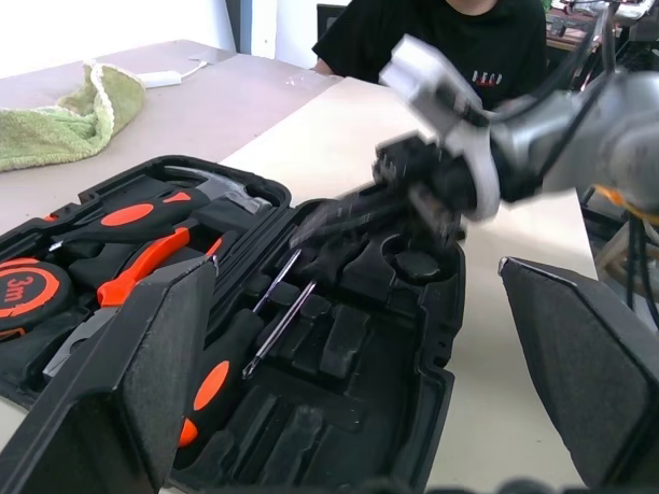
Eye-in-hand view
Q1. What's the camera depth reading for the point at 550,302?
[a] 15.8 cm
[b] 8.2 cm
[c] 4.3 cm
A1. b

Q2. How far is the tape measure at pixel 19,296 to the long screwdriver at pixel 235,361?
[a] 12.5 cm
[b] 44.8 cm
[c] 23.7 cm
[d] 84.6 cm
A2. a

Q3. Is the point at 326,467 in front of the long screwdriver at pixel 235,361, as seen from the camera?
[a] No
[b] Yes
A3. b

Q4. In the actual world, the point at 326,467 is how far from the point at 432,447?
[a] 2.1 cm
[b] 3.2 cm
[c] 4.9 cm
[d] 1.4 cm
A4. c

